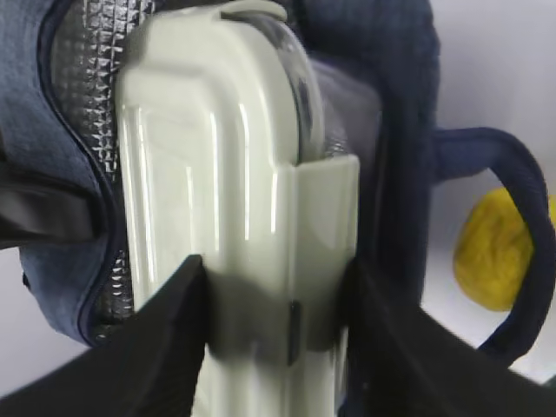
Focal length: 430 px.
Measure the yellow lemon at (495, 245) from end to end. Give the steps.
Actual size ≈ 5.5 cm
Edge pixels: (475, 301), (512, 202)
Size in pixels = √((512 − 475)² + (301 − 202)²) = 106 px
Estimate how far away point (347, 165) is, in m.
0.094
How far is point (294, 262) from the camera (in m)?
0.093
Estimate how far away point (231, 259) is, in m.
0.099
